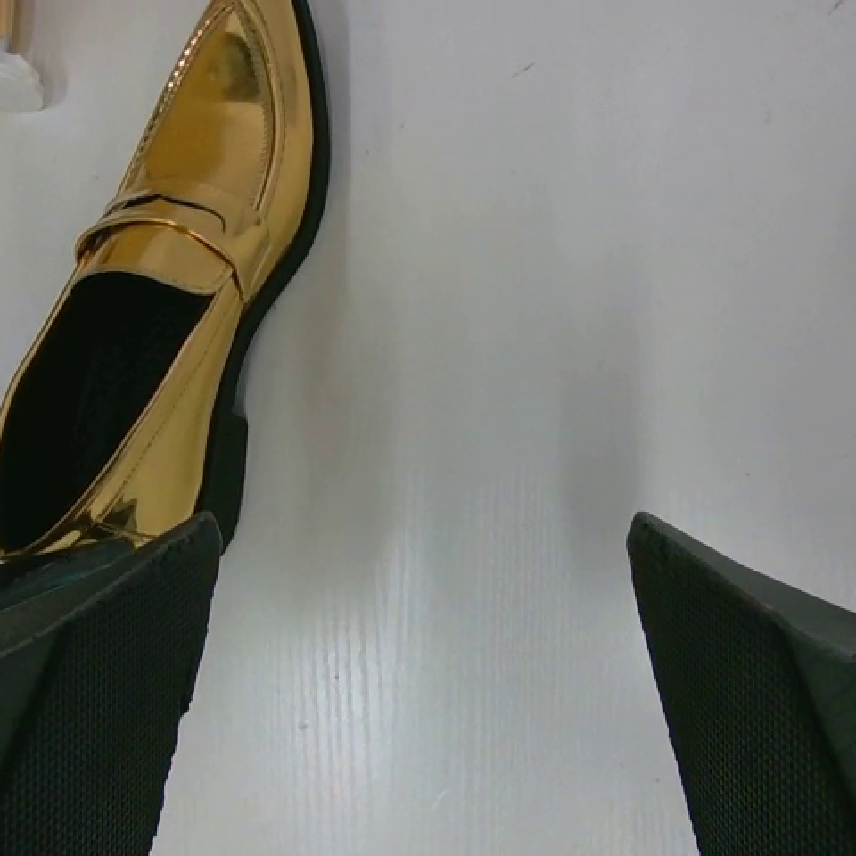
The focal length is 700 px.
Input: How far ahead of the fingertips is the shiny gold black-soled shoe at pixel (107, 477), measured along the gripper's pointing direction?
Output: 6.8 centimetres.
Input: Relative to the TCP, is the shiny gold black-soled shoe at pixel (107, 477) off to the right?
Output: No.
